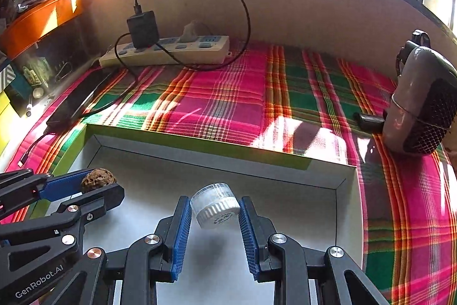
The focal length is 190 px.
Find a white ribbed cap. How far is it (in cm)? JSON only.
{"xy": [214, 204], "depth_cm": 10.4}
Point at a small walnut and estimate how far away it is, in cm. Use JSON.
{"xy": [99, 177], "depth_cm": 13.0}
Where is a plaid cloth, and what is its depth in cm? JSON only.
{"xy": [293, 100], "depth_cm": 21.7}
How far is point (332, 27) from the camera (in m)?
0.26
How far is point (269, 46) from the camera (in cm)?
32.4
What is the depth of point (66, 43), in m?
0.32
